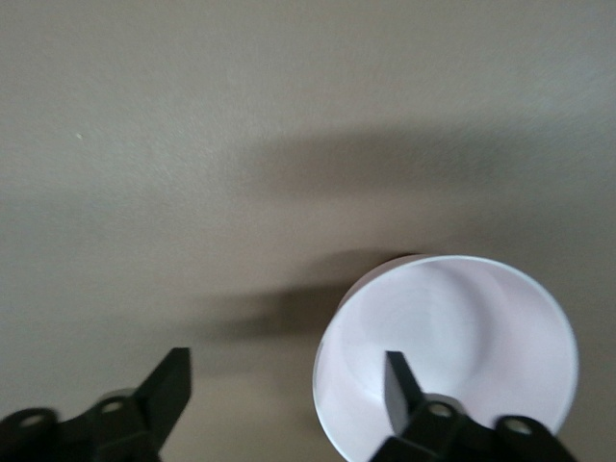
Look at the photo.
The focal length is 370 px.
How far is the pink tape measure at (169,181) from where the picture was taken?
I don't see the pink tape measure anywhere in the frame.
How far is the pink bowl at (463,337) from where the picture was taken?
roughly 21 cm
